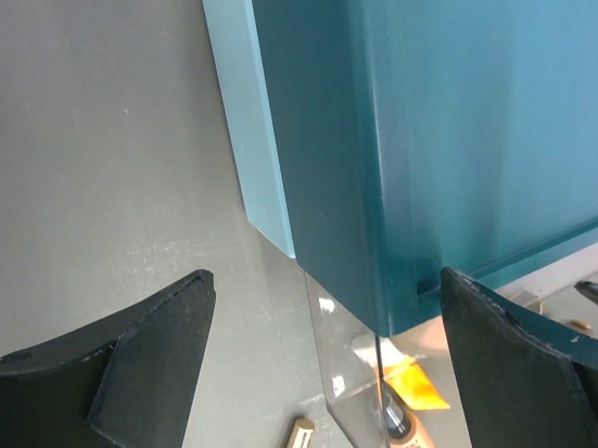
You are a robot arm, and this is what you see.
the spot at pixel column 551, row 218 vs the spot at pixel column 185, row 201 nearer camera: the spot at pixel column 551, row 218
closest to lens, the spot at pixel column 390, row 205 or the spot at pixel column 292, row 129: the spot at pixel column 390, row 205
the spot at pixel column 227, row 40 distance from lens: 220 millimetres
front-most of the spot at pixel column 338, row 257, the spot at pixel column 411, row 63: the spot at pixel column 411, row 63
